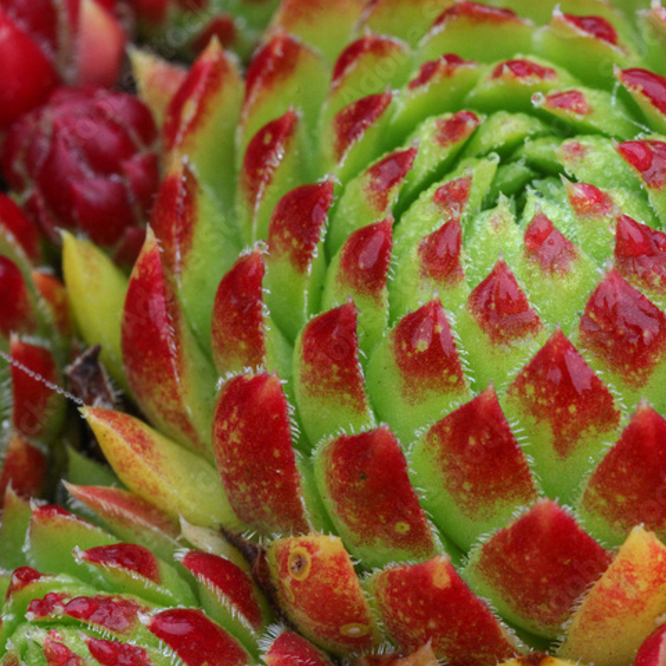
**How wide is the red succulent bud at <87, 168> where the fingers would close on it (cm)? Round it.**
I'd estimate 1 centimetre.

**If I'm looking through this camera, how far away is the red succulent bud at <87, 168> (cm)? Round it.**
I'd say 12 centimetres.

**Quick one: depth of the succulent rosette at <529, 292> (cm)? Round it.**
Approximately 10 centimetres.

